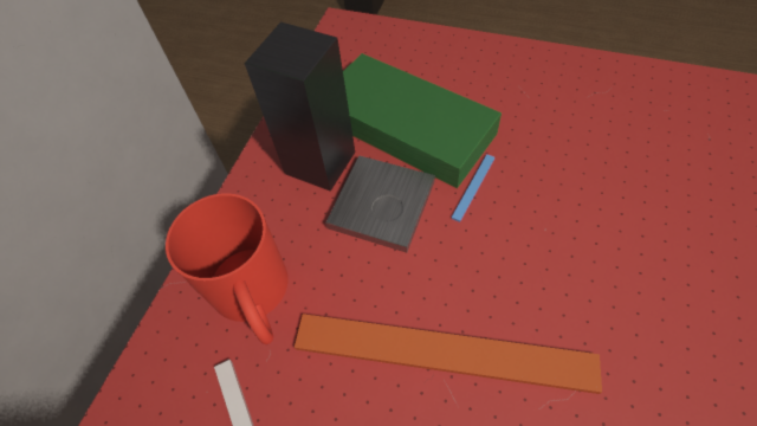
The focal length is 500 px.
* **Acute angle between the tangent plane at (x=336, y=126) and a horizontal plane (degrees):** 90
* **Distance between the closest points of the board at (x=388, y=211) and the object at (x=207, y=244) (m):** 0.052
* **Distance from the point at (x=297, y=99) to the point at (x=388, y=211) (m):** 0.139
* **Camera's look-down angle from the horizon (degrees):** 57
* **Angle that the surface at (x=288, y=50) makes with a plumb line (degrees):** 90
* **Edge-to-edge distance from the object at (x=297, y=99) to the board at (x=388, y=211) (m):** 0.010
